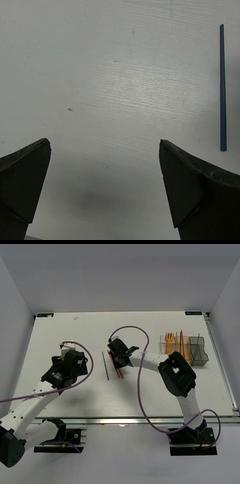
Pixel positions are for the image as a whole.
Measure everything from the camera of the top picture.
Relative to where the hand is now, is the blue stick near [222, 90] left or right? right
if the hand moves 230 millimeters straight ahead, does it still fall short of the blue stick near [222, 90]
(yes/no) no
